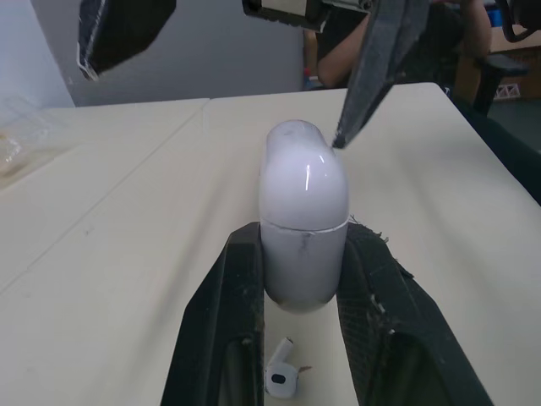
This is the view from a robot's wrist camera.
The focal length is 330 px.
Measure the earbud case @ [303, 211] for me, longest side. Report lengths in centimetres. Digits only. 4.8
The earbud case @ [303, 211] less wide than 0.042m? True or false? True
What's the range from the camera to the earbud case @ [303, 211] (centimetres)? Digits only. 7.0
